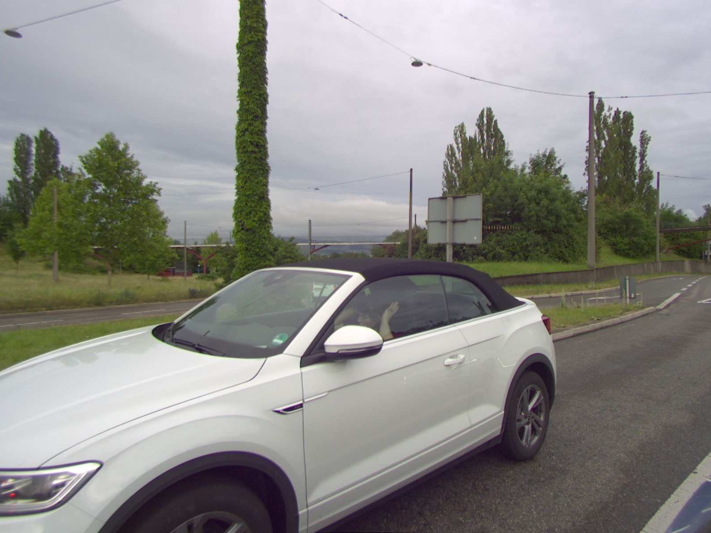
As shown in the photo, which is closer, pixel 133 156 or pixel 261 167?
pixel 261 167

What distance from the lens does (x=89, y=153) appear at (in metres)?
30.0

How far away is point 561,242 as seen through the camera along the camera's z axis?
32433 mm

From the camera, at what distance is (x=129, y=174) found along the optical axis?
29953mm

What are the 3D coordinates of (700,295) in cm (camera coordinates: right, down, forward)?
(1627, 132, 2042)

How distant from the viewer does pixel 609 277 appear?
30212mm

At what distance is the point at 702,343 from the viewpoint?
821 cm

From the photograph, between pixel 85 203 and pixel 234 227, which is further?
pixel 85 203

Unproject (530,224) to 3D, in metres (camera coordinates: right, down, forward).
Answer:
(13.02, -2.99, 32.38)

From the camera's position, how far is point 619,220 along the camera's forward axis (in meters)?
45.2

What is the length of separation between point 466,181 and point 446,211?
88.1 ft

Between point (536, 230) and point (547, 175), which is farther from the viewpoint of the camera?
point (547, 175)

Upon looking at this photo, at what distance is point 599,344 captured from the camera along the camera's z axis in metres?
8.27

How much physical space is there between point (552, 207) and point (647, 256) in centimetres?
2928

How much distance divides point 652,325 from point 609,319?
3.37 ft

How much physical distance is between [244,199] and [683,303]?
16.8m

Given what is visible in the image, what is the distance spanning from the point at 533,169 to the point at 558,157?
3038mm

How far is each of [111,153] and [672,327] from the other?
31775 millimetres

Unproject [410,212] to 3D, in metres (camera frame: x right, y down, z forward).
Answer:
(5.34, -4.99, 42.58)

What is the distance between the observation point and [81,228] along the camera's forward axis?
28.2 m

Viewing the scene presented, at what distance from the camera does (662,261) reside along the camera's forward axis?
5068cm

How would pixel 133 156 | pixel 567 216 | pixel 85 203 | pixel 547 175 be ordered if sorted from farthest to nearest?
pixel 547 175 > pixel 567 216 > pixel 133 156 > pixel 85 203

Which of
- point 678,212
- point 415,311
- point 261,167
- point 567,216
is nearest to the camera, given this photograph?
point 415,311
